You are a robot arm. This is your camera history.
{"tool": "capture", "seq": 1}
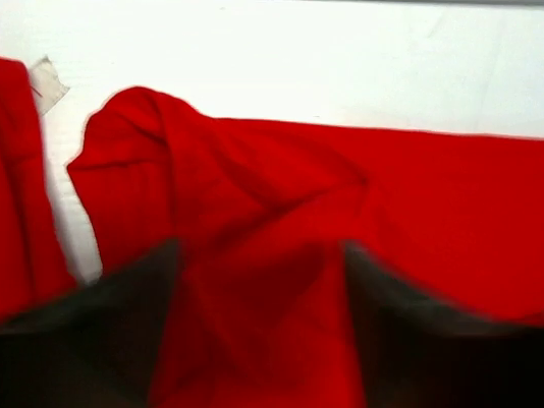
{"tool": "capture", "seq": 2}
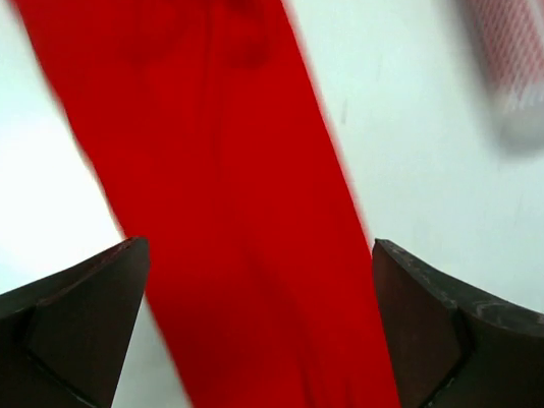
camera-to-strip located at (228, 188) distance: 13.9 inches.
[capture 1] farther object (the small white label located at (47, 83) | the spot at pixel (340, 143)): The spot at pixel (340, 143).
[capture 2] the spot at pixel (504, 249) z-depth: 19.0 inches.
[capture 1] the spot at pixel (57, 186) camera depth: 8.2 inches.
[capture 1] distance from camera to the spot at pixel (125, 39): 8.6 inches.
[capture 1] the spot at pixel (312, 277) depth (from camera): 9.2 inches.
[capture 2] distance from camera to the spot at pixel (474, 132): 19.0 inches.
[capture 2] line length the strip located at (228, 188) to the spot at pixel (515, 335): 12.0 inches.
